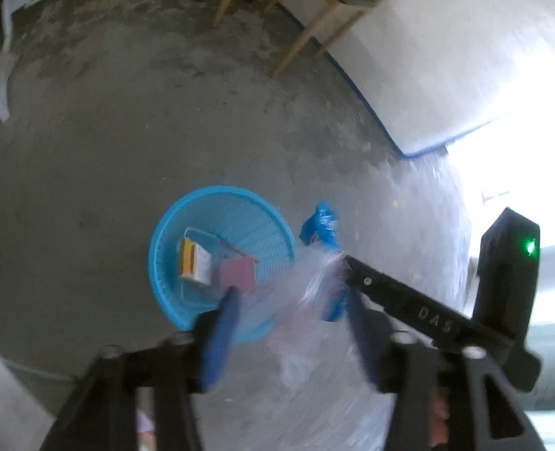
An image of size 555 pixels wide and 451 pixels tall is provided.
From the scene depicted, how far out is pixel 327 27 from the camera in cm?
85.4

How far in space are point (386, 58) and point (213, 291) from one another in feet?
3.495

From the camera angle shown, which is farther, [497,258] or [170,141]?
[170,141]

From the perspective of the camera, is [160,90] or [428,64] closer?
[160,90]

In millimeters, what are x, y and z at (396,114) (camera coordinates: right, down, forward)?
(525, -502, 943)

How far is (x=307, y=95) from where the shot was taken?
0.835 metres

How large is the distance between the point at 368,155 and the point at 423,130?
0.310m

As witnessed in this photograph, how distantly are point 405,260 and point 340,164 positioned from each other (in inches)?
18.91

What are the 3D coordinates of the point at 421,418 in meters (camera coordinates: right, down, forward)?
(0.033, 0.046, 0.038)

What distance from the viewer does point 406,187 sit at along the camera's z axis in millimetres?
1027

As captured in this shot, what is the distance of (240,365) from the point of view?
0.546 meters

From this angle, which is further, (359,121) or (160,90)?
(359,121)

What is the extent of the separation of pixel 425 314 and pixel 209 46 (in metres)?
0.935

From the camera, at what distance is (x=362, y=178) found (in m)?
0.881

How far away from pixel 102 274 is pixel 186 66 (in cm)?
63.7

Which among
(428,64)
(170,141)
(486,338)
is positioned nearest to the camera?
(486,338)

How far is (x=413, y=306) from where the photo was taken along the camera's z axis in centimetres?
11.4

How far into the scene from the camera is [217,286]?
1.699ft

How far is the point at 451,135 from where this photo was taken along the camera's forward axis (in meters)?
0.825

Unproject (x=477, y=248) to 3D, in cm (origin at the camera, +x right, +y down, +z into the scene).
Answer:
(154.6, 16.9, 145.9)

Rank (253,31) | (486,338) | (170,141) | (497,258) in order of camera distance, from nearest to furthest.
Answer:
(486,338) → (497,258) → (170,141) → (253,31)

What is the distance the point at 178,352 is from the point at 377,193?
95.5 cm

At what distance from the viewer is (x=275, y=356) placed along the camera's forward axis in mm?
594
